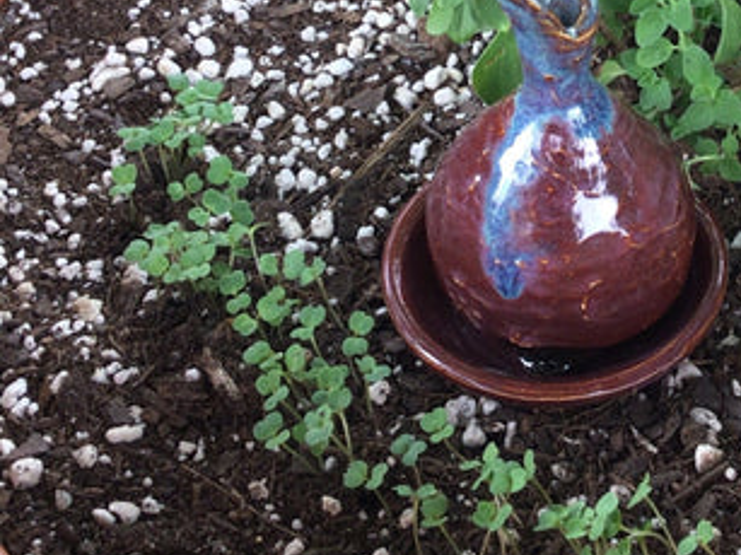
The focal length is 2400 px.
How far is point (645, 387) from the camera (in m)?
0.858
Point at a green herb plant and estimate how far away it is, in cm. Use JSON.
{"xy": [621, 544], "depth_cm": 77.7}
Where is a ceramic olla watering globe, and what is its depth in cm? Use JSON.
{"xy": [553, 223], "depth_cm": 81.1}
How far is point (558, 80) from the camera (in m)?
0.793
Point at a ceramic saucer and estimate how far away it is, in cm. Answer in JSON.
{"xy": [541, 370], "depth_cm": 85.4}
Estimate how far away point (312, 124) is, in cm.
95.8
